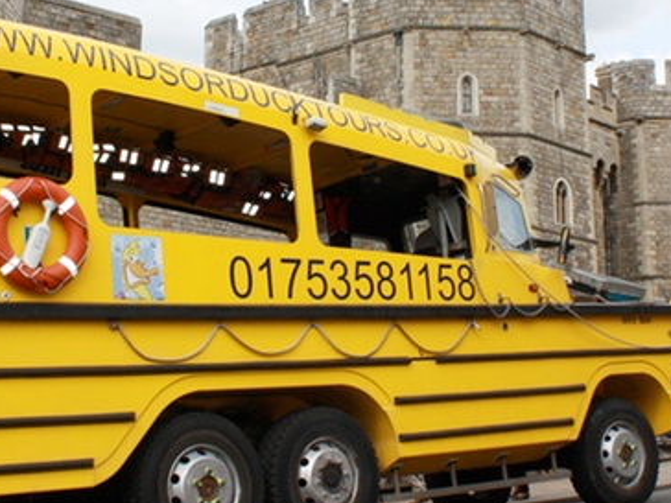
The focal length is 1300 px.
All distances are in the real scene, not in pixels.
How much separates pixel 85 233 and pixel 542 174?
2853 centimetres

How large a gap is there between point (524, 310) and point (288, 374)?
2422mm

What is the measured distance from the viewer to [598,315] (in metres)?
10.6

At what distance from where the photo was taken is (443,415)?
9.25m

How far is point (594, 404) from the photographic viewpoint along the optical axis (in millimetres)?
10909

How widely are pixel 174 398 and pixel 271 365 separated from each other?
2.55ft

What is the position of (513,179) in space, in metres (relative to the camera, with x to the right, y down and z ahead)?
(1.52, -0.61, 11.04)

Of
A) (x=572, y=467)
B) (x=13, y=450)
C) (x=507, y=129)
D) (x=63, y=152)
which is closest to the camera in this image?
(x=13, y=450)

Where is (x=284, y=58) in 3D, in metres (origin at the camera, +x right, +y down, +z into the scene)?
(-1.48, -5.67, 37.76)

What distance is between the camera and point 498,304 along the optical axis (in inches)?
389

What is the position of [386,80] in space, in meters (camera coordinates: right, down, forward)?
(1.37, -4.63, 34.85)

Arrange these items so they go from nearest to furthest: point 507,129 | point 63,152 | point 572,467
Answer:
point 63,152, point 572,467, point 507,129

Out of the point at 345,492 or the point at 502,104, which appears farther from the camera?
the point at 502,104

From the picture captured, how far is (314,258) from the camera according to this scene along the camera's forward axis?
8738 millimetres

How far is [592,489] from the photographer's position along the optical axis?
10532 mm

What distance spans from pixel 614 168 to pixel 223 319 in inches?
1481

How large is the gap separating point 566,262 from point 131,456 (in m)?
4.89

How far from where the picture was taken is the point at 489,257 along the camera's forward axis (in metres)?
10.0

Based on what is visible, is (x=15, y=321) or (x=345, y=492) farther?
(x=345, y=492)

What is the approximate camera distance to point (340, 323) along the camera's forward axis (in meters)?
8.72

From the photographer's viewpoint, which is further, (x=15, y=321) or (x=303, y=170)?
(x=303, y=170)

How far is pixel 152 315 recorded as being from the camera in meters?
7.74

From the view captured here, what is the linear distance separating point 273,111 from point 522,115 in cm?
2638
